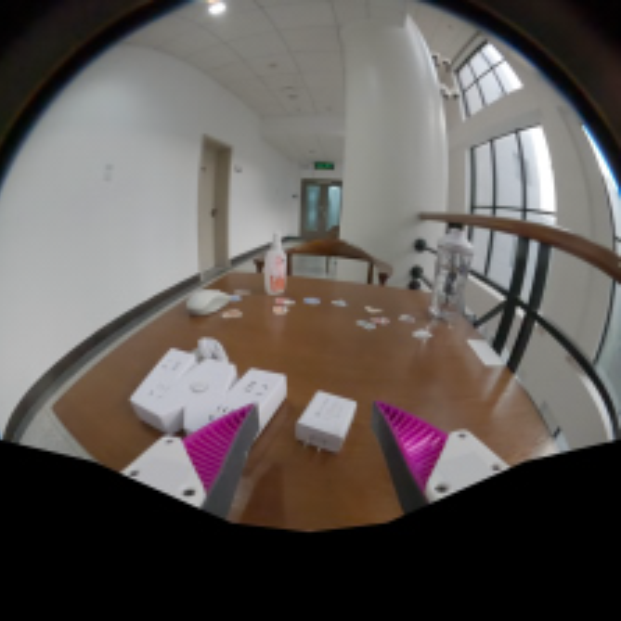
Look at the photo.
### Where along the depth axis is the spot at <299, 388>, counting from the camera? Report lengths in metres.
Approx. 0.29 metres.

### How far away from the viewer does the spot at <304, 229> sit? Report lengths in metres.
Approx. 7.33 metres.

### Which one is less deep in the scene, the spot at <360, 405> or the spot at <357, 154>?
The spot at <360, 405>.

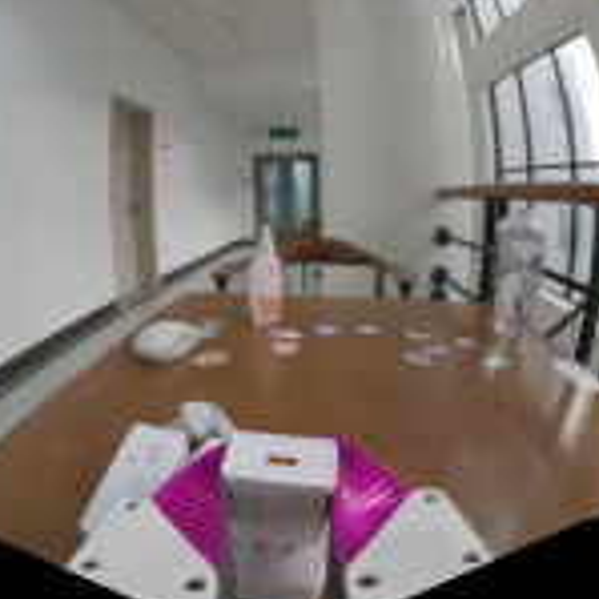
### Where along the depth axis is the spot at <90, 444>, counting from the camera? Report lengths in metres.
Approx. 0.25 metres.

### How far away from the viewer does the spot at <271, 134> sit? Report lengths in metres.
Approx. 6.79 metres.

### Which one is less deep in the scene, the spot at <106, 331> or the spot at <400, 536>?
The spot at <400, 536>.

